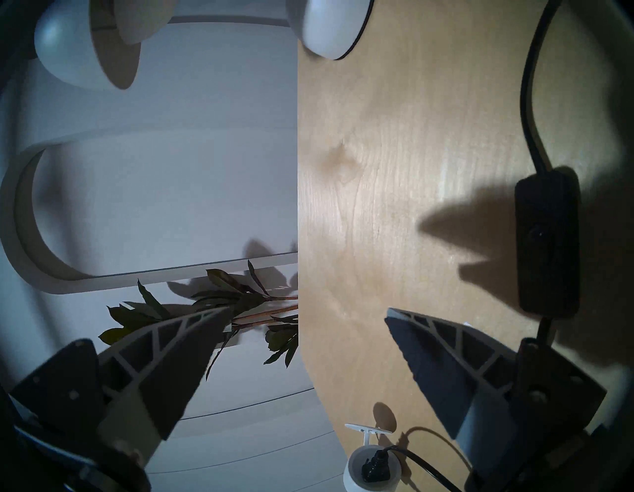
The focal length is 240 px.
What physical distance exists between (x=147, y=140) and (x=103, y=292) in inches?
33.58

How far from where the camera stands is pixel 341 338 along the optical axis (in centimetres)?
32.6

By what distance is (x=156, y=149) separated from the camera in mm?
1221

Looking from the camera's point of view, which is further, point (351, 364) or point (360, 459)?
point (351, 364)

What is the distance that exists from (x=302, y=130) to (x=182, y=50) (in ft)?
3.897

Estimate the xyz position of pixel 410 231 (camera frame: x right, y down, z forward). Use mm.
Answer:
(75, -10, 180)

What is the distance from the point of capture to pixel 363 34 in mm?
192

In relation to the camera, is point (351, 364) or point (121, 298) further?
point (121, 298)

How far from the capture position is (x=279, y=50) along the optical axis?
3.800 ft

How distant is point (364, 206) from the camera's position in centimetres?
23.4

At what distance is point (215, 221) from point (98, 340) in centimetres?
99.7

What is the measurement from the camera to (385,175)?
7.84 inches

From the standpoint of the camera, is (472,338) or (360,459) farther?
(360,459)

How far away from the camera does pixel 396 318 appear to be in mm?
103

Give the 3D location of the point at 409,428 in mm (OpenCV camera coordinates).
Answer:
(91, 173, 200)

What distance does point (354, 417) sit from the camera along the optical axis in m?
0.315

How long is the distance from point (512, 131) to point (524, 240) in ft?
0.178
